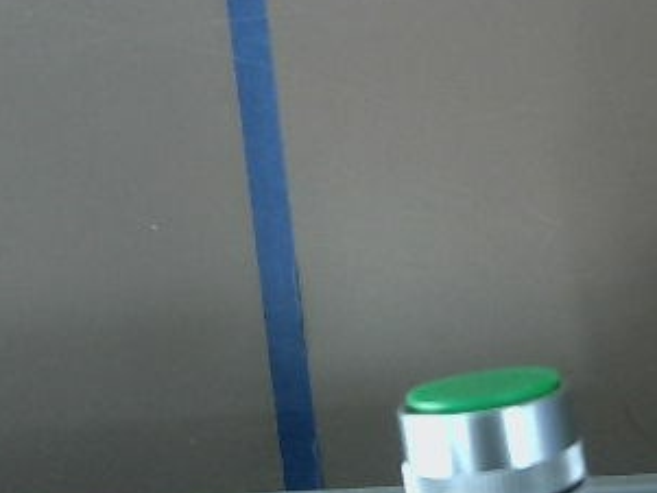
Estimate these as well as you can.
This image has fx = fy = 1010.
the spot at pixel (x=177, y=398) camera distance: 26.9 cm
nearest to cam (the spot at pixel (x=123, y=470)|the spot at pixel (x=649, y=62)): the spot at pixel (x=649, y=62)
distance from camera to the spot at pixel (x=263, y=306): 26.0 cm
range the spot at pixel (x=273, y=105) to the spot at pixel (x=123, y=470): 10.5 cm
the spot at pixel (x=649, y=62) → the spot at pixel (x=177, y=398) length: 14.6 cm
